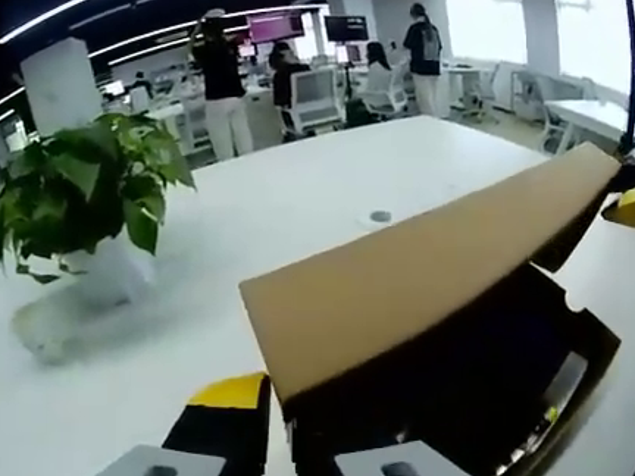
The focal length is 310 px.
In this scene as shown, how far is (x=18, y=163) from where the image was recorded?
0.258 m

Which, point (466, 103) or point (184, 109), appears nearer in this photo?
point (184, 109)

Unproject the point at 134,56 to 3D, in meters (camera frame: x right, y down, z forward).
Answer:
(-3.588, -3.725, 4.718)

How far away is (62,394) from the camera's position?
28.0 centimetres

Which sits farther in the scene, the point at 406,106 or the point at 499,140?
the point at 406,106

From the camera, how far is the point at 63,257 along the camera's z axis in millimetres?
316

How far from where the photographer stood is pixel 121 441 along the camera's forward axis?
0.241 metres

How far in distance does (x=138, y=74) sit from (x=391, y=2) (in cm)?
563.0

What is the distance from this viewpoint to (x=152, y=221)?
35.0 cm

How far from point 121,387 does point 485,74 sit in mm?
5410

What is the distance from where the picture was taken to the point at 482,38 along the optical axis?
4085 millimetres

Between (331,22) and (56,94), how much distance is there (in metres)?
4.274

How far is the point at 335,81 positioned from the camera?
8.811 feet

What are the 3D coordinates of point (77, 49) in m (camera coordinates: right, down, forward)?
(-3.803, -3.139, 3.225)

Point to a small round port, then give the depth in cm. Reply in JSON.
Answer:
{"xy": [381, 218], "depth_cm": 57.4}

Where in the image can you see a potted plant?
(85, 202)

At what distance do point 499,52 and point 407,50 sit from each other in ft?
7.969

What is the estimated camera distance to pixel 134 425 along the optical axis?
26.1 centimetres

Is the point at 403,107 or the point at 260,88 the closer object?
the point at 260,88
